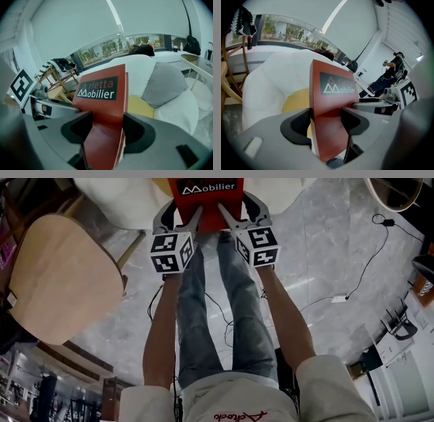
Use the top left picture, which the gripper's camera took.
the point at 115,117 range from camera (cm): 8
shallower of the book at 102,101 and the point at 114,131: point at 114,131
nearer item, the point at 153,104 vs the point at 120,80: point at 120,80
